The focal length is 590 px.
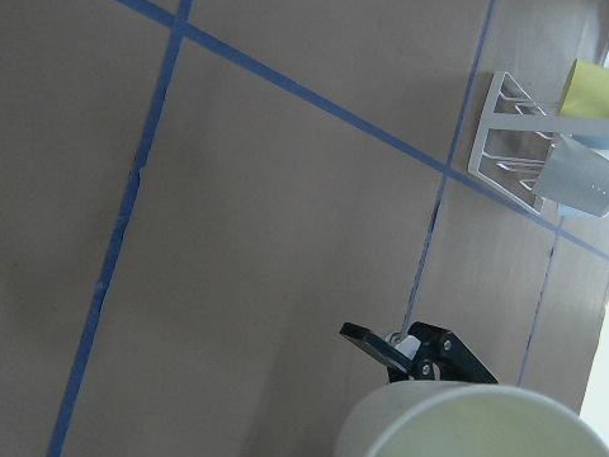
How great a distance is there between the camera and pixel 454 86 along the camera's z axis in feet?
2.199

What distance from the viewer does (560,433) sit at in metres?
0.216

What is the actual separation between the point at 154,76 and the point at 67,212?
0.348ft

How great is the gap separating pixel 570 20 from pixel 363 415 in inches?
32.94

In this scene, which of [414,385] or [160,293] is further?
[160,293]

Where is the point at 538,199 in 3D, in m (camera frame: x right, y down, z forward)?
(0.353, -0.043, 0.892)

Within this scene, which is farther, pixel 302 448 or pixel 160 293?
pixel 302 448

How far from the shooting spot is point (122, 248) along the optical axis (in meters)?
0.401

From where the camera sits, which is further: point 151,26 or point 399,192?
point 399,192

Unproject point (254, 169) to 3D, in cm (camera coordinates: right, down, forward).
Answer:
(-4.0, -4.8, 47.3)

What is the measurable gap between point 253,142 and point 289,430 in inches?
11.12

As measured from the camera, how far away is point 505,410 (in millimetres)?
221

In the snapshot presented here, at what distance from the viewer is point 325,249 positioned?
1.828 feet

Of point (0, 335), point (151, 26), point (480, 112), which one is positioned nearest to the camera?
point (0, 335)

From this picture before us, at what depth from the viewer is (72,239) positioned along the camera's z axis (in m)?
0.374

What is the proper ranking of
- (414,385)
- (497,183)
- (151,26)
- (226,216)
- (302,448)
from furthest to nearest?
1. (497,183)
2. (302,448)
3. (226,216)
4. (151,26)
5. (414,385)

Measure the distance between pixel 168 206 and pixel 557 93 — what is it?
2.276 ft

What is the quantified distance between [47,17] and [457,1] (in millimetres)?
458

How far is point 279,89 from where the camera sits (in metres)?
0.477

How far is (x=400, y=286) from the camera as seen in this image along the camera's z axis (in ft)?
2.176

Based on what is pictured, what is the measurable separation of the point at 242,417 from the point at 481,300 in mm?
432

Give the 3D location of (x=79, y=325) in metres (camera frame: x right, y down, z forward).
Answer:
(-0.148, 0.064, 0.388)

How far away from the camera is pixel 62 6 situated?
34.1 centimetres
